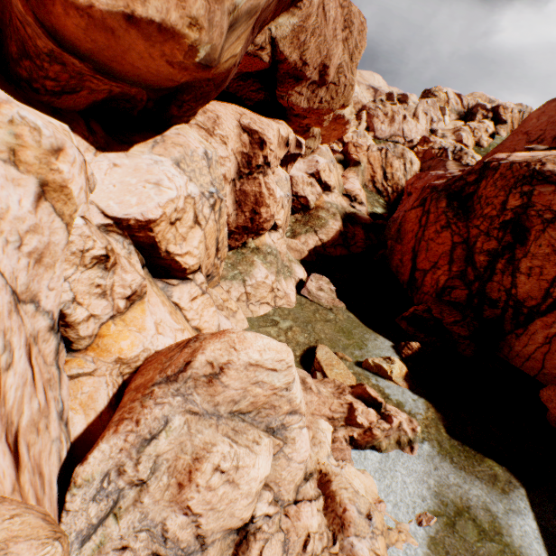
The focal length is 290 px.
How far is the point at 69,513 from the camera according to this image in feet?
17.5

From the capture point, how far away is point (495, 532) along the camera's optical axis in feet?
32.0

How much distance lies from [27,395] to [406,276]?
995 inches

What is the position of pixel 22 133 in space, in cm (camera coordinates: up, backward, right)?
(270, -538, -475)

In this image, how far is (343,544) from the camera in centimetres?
781

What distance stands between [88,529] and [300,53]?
23.4 meters

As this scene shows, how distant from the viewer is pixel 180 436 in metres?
6.35

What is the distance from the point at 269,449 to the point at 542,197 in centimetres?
2042

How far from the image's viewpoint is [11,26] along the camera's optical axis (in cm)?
673

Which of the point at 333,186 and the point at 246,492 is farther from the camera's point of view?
the point at 333,186

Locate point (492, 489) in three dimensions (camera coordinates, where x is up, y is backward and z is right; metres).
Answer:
(-7.99, -10.90, 8.10)

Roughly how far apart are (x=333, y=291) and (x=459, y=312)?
828cm

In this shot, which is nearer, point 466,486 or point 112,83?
point 112,83

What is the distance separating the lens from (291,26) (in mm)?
16952

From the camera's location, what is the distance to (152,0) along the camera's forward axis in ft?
20.8

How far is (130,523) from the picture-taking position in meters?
5.72

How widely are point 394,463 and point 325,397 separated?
12.5ft

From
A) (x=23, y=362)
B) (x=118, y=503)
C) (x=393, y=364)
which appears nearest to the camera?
(x=23, y=362)

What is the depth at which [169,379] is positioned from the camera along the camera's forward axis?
277 inches

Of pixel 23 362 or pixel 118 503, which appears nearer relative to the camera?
pixel 23 362

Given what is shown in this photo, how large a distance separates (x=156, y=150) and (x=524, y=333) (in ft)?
71.8

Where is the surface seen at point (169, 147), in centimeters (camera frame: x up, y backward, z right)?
(490, -1083, -407)

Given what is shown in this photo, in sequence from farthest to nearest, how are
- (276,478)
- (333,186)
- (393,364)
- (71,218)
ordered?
(333,186)
(393,364)
(276,478)
(71,218)
